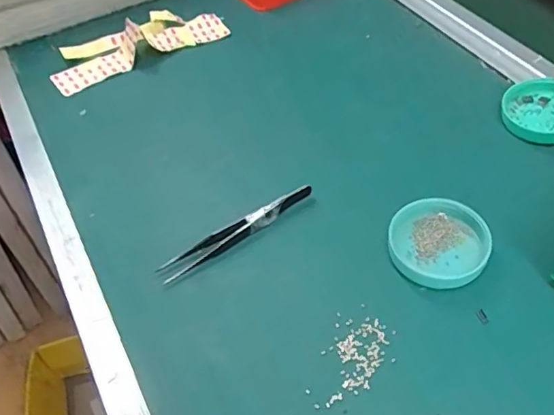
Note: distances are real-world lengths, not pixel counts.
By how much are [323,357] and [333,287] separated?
0.153ft

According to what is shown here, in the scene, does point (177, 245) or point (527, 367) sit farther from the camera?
point (177, 245)

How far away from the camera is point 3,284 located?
1.112 meters

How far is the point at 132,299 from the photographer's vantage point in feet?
1.133

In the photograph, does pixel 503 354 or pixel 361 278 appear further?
pixel 361 278

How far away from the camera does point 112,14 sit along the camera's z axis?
59.4 centimetres

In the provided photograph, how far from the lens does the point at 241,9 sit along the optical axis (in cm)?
56.8

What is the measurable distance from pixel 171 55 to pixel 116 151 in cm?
13.2

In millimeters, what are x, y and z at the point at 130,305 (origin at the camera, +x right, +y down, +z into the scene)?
(-89, 60, 343)

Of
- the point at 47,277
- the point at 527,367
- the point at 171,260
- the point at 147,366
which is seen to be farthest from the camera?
the point at 47,277

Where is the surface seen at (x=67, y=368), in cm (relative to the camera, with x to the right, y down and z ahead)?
(-37.7, 29.4, 103.6)

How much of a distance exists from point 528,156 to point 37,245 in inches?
37.82

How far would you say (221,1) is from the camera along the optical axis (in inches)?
23.01

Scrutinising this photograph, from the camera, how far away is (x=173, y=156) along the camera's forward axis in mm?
435

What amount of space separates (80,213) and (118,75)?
170 millimetres

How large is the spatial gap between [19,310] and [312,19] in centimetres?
92.0

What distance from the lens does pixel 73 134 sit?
0.474 metres

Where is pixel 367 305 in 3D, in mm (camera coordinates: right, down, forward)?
(56, 60, 325)

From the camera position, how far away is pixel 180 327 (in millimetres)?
331

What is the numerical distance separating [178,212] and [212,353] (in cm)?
11.1

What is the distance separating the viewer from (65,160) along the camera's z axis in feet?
1.488

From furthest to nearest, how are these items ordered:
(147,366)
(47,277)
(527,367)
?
(47,277)
(147,366)
(527,367)

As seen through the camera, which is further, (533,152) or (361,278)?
(533,152)
